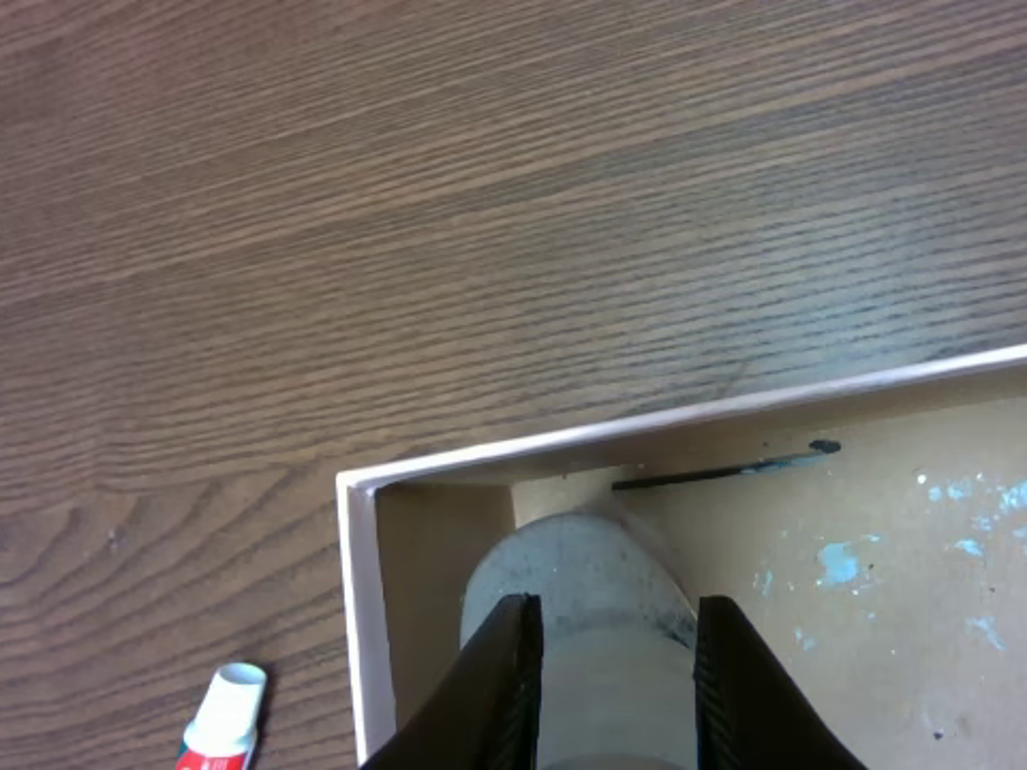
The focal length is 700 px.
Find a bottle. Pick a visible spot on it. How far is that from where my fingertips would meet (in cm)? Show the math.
Where the fingertips would meet: at (612, 637), depth ≈ 9.5 cm
Bottle: at (219, 736), depth ≈ 22.9 cm
Forward = object depth − fingertip depth = 22.9 − 9.5 = 13.4 cm
Right of the fingertips ≈ -13.1 cm
Down from the fingertips ≈ 8.3 cm
Straight-line distance = √(forward² + right² + down²) = √(13.4² + (-13.1)² + 8.3²) = 20.5 cm
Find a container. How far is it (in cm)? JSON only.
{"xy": [1013, 578], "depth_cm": 20.4}
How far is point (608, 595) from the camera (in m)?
0.123
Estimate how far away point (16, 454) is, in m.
0.278
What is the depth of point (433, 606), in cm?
15.5
